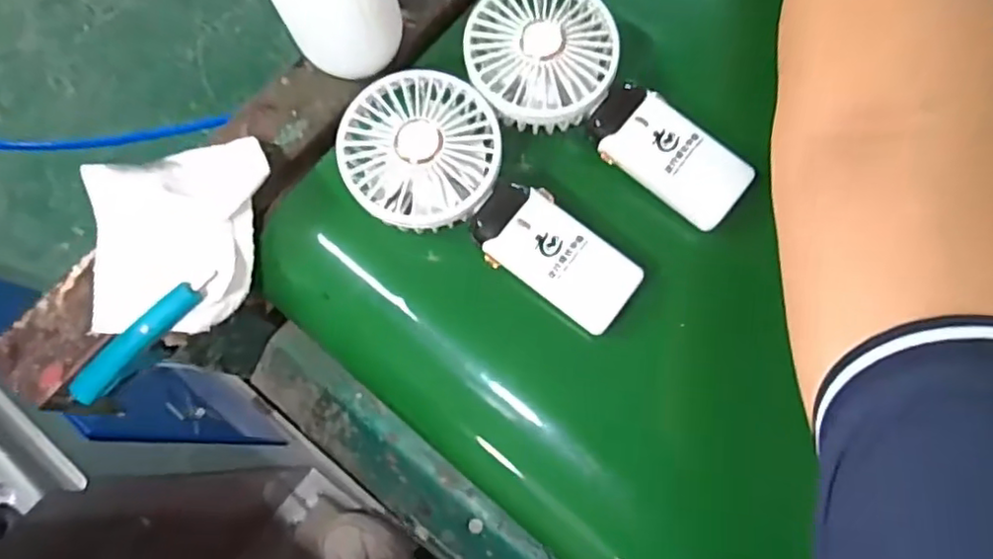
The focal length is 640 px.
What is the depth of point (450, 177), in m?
0.335
